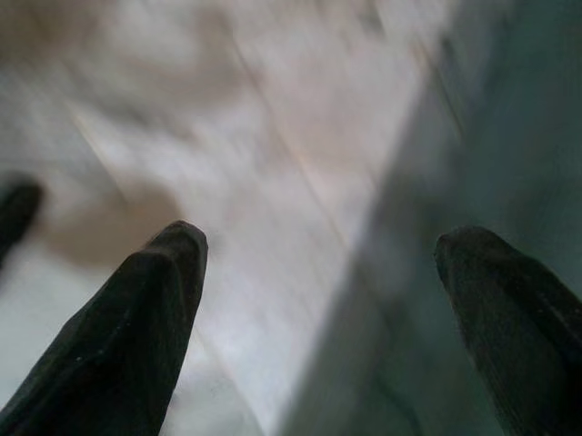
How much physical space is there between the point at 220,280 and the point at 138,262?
546mm

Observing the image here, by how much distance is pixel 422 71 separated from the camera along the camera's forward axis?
0.78 meters

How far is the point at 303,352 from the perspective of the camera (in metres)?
0.64

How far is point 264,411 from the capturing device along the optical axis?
0.61 m

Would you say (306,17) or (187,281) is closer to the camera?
(187,281)

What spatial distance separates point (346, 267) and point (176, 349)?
0.61 metres

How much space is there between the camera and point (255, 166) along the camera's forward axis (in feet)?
2.12

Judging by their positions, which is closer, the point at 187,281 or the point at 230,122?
the point at 187,281

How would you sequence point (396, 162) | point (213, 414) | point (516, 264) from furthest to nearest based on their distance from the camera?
point (396, 162)
point (213, 414)
point (516, 264)

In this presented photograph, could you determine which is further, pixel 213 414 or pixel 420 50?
pixel 420 50

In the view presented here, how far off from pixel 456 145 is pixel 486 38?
0.25m

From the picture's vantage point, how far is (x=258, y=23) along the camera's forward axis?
2.207ft

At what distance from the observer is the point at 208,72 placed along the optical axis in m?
0.64

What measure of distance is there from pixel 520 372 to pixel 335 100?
2.265 ft

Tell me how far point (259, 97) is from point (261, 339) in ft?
1.37

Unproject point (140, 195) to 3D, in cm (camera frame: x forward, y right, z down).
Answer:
(59.7, -24.4, -2.9)

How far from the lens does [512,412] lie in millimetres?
71

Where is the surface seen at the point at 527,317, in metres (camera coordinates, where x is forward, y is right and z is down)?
(0.064, 0.041, 0.018)

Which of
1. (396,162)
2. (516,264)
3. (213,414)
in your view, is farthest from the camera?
(396,162)

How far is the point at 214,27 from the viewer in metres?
0.65

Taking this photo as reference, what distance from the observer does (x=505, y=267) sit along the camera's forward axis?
0.244 feet

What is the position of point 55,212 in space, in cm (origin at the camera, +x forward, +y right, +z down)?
(56.8, -36.2, -0.3)

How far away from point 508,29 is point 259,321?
746 millimetres
